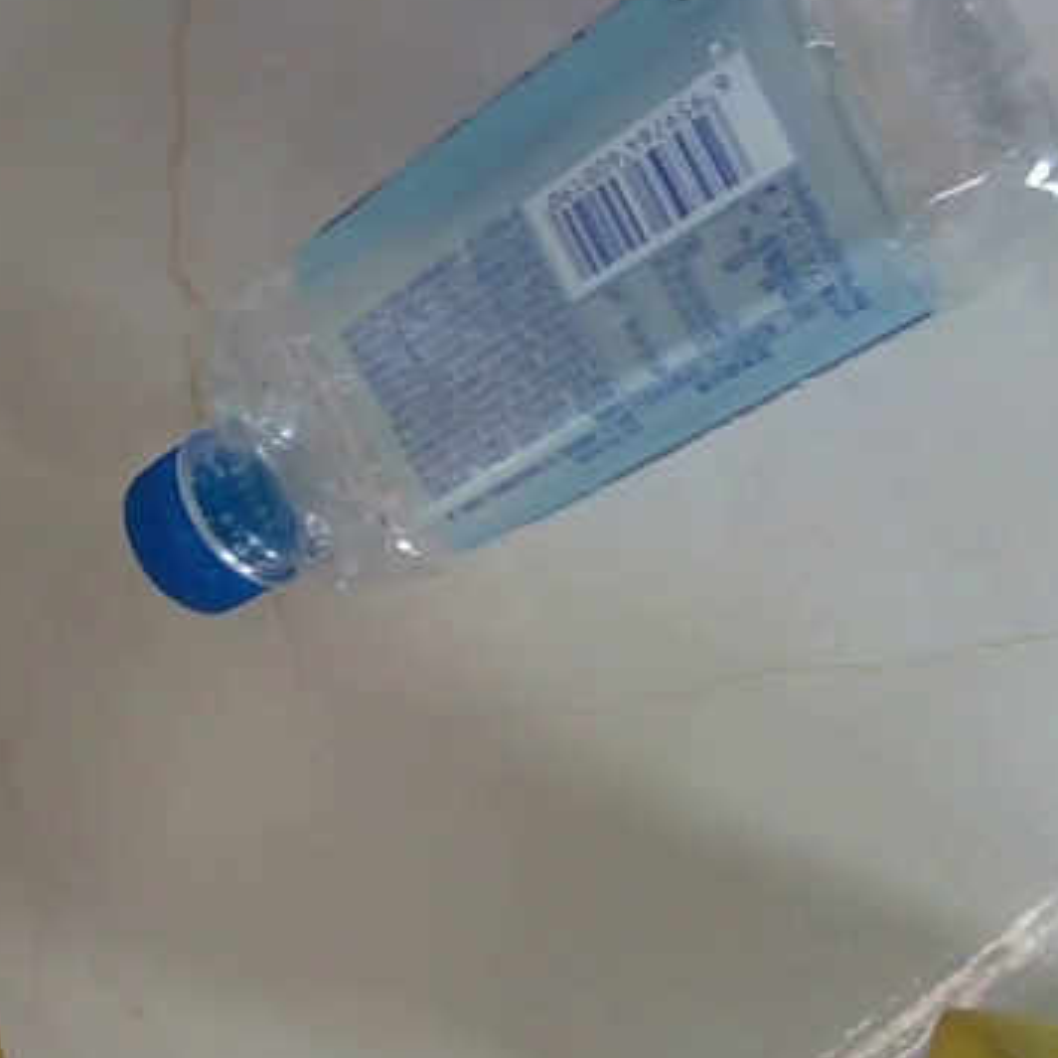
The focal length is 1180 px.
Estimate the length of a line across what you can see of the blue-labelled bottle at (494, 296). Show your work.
Real size ≈ 16.2 cm
Opposite edges: (132, 486), (1014, 24)
Size in the image = √((1014 - 132)² + (486 - 24)²) = 996 px
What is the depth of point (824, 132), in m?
0.137
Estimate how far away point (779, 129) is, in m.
0.138
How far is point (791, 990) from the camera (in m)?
0.232
